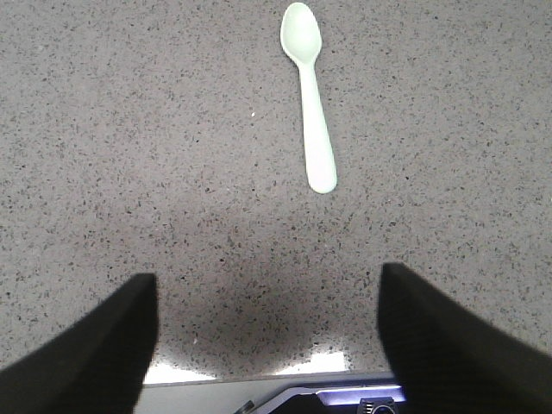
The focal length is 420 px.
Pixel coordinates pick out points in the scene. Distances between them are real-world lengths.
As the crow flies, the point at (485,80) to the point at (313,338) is 246 mm.
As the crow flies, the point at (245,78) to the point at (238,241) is 130 mm.
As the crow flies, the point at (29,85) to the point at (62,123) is 41 mm.
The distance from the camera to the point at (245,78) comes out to 337 mm.
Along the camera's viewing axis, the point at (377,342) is 285 mm out.
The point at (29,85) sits 324 mm from the camera.
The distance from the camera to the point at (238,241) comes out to 299 mm.
